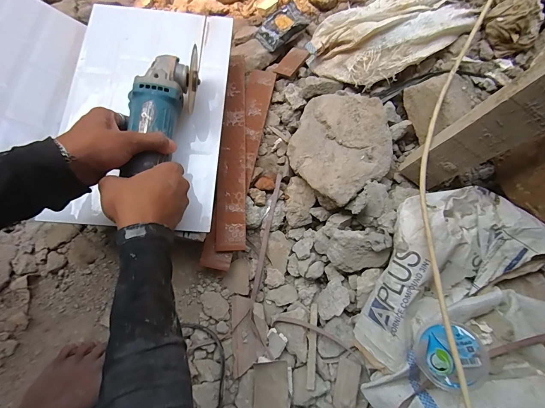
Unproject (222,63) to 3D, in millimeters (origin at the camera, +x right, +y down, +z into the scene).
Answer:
(-86, -242, 513)

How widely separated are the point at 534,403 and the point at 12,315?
2.459ft

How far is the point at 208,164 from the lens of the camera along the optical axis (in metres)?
0.475

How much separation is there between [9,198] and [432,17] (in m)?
0.638

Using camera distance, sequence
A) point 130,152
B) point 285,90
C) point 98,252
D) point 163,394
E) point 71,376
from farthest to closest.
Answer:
point 285,90 > point 98,252 > point 71,376 > point 130,152 > point 163,394

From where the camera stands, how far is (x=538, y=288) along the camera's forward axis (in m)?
0.414

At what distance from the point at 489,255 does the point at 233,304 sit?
39.9cm

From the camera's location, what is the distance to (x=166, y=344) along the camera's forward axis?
0.290m

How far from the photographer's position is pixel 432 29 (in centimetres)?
48.0

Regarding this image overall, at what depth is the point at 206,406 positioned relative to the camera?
1.568 feet

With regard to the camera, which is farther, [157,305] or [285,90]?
[285,90]

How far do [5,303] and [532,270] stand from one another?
77.7 cm

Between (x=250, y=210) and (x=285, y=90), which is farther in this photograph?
(x=285, y=90)

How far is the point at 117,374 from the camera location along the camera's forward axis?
0.275m

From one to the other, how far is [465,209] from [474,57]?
0.852 ft

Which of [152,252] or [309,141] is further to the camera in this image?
[309,141]

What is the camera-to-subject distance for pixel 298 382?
48.2cm

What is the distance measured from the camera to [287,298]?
0.504 m

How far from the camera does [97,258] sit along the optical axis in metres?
0.521

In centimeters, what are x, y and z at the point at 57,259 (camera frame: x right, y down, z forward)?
(-36.3, 9.4, 50.3)

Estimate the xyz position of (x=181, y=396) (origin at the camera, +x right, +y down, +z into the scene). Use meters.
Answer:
(-0.085, 0.181, 0.279)

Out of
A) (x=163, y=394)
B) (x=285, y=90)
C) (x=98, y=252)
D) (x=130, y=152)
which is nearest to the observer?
(x=163, y=394)

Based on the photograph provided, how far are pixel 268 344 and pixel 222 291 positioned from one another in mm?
119
